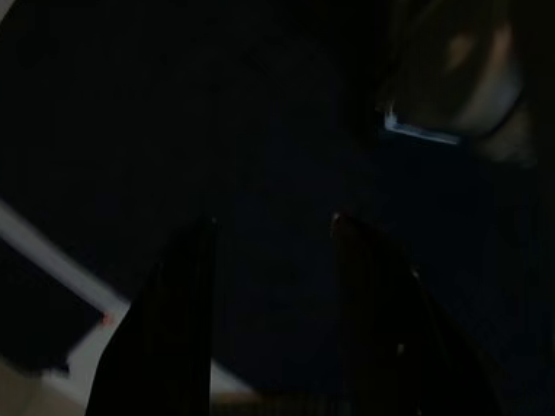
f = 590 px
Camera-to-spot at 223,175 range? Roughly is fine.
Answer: 63 cm or so.
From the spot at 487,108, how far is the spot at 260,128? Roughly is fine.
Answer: 36 cm
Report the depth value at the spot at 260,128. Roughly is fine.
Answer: It's 61 cm away.
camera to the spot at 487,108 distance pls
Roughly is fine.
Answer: 27 cm.
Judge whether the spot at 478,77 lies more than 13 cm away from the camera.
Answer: Yes.
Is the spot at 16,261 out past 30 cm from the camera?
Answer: Yes.
